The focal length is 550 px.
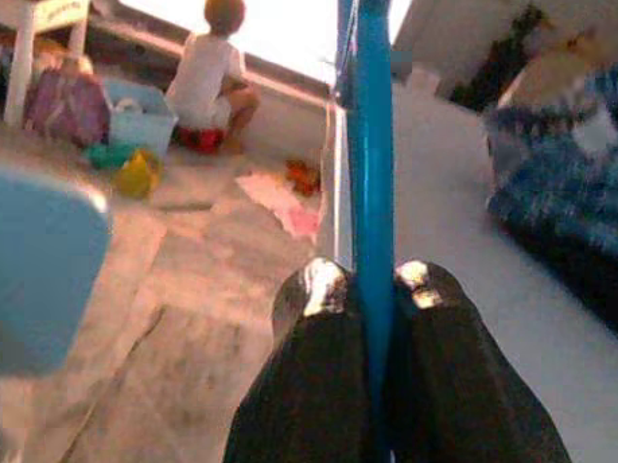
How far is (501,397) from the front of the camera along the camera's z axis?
0.063 metres

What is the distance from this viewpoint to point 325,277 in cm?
8.5

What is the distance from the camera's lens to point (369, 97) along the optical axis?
8.5cm

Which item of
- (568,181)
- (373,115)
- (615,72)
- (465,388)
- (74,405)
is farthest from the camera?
(74,405)

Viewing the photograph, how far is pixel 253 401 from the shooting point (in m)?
0.066

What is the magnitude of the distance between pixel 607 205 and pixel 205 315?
3.754 ft

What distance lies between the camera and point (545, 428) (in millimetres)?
63

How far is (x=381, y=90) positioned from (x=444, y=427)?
0.167 ft

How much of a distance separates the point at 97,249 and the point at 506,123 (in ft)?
1.220

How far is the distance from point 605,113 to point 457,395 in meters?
0.423

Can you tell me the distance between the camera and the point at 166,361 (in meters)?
1.199

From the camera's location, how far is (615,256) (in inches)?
13.25

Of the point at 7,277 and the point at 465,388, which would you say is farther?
the point at 7,277

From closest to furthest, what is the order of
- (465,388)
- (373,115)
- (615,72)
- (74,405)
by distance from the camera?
(465,388) → (373,115) → (615,72) → (74,405)

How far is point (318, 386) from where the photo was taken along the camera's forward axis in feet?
0.206

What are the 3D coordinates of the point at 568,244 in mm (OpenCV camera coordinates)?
(177, 9, 363)

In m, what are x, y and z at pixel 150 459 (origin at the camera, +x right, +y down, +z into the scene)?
(-0.289, 0.417, 0.985)

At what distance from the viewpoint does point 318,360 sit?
0.217ft

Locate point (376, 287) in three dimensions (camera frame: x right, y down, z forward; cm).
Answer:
(1.0, 0.9, 8.2)

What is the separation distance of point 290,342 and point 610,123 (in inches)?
16.58

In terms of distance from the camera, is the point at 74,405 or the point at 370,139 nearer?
the point at 370,139

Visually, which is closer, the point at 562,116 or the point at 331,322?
the point at 331,322
